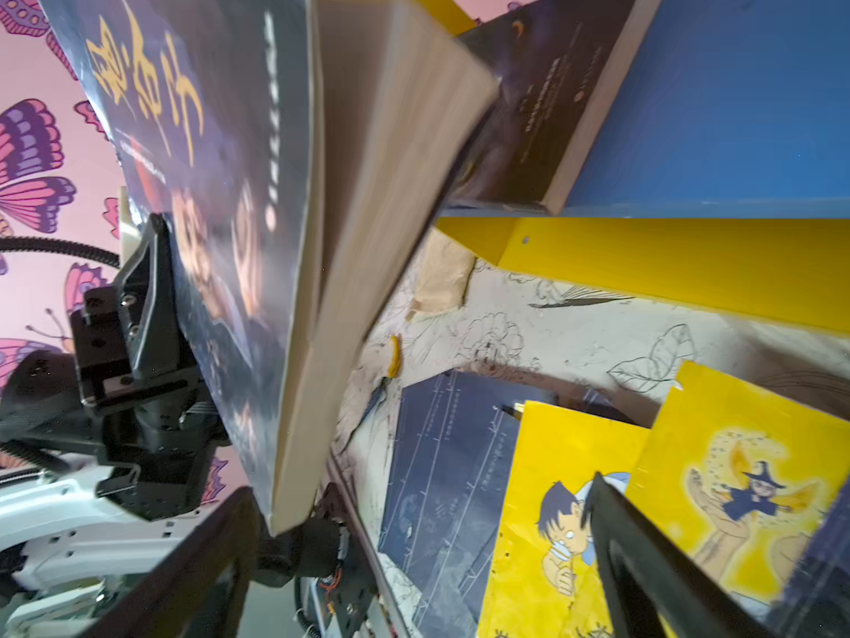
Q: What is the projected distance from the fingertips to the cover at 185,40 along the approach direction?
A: Approximately 5.6 centimetres.
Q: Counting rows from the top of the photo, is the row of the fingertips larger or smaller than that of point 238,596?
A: The row number is smaller for the fingertips.
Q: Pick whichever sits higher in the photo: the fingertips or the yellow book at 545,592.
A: The fingertips are higher in the photo.
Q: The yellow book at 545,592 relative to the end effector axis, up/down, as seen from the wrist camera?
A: Moving 18.7 centimetres down aligns it.
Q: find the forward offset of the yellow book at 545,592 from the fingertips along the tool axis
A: 7.6 centimetres.
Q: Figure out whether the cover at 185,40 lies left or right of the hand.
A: Left, as far as I can tell.
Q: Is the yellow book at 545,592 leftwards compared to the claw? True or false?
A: false
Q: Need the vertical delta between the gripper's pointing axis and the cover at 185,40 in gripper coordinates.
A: Go 9.8 centimetres up.
